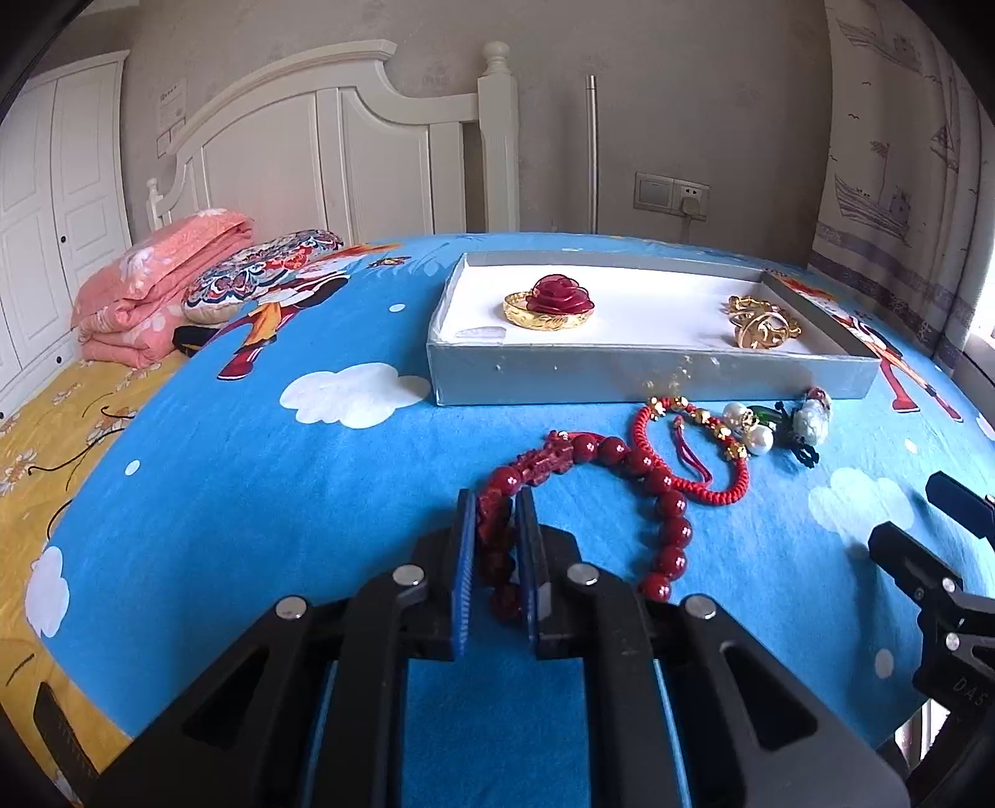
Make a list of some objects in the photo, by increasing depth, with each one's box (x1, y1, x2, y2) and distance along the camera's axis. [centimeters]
red braided bracelet: [477, 398, 749, 621]; 14.8 cm
silver cardboard box: [427, 251, 879, 405]; 16.7 cm
gold ring: [503, 292, 593, 331]; 24.3 cm
colorful patterned pillow: [183, 229, 343, 325]; 54.8 cm
wall power socket: [634, 172, 710, 221]; 70.3 cm
white wooden headboard: [147, 40, 519, 244]; 73.4 cm

